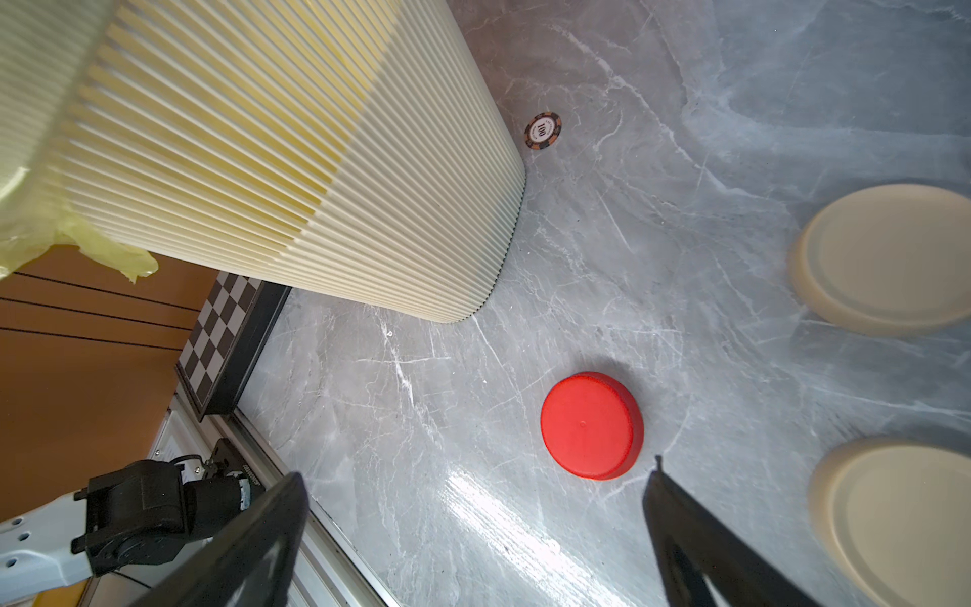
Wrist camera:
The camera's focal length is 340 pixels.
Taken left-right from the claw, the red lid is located 8.0 centimeters right.
